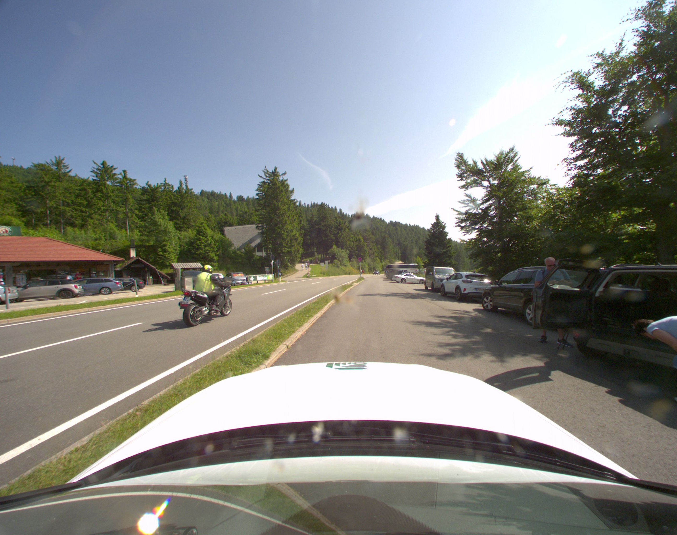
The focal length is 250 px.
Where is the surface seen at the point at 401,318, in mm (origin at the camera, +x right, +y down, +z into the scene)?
(1772, 1588, 7782)

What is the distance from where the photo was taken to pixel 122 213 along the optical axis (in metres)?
60.2

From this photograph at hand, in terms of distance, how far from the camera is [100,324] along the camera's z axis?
702 cm

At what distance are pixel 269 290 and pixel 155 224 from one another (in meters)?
32.7

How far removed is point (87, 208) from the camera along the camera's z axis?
63.5 metres

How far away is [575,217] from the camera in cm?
1043

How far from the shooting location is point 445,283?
1515 centimetres

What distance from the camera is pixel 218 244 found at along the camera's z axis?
44328 mm

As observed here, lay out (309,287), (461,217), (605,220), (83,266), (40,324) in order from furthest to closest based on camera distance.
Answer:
(83,266), (309,287), (461,217), (605,220), (40,324)

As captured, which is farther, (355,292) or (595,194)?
(355,292)

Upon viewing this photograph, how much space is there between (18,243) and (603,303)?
44633 millimetres

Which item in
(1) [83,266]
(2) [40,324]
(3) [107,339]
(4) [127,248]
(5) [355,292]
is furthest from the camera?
(4) [127,248]

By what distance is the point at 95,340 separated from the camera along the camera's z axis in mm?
5491

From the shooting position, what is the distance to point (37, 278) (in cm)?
2672

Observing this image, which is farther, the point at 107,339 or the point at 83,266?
the point at 83,266

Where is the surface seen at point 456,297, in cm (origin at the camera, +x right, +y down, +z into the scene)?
(603, 168, 1348)

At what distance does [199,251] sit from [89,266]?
42.5 ft

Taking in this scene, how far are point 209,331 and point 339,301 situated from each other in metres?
6.33

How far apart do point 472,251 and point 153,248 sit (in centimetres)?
4490

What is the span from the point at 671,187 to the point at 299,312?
1146 cm

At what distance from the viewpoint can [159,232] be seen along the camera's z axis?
38000 millimetres

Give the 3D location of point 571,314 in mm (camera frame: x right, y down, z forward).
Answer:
(3606, 760, 4004)

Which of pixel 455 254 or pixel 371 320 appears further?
pixel 455 254
